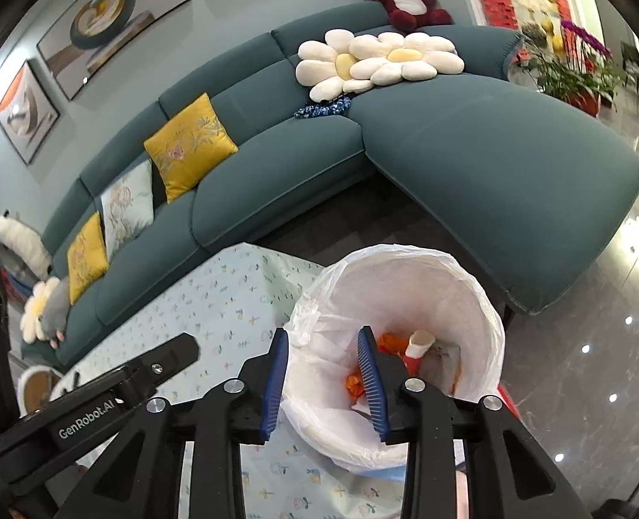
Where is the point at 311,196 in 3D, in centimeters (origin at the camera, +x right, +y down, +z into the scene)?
(-2.9, -23.6, 96.5)

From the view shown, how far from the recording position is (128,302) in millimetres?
920

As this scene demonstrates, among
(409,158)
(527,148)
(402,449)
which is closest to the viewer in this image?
(402,449)

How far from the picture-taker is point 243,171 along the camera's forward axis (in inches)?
36.37

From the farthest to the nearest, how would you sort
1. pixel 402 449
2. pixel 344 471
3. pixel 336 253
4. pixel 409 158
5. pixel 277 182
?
pixel 336 253, pixel 277 182, pixel 409 158, pixel 344 471, pixel 402 449

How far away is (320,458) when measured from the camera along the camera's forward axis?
233 millimetres

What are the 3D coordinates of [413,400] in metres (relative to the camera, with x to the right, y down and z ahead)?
(0.029, 0.043, 0.069)

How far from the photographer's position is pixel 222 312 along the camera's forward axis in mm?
440

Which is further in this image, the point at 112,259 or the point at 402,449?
the point at 112,259

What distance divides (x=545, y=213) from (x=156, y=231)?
1.285 meters

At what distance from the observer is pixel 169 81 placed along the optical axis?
108.8 cm

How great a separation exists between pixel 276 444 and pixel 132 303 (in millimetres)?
1010

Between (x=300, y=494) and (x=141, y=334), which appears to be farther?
(x=141, y=334)

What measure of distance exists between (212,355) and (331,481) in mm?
270

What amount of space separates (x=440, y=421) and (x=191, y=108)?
4.724 ft

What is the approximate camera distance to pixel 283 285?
1.673ft

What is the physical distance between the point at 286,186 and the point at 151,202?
0.755m

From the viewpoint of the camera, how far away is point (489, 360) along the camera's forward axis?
21.2 cm

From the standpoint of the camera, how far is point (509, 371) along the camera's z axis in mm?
533

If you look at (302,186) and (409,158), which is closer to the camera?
(409,158)

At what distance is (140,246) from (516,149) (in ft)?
4.505

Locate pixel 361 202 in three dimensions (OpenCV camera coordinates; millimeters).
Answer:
(191, -261, 1188)

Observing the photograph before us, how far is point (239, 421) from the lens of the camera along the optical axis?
65mm
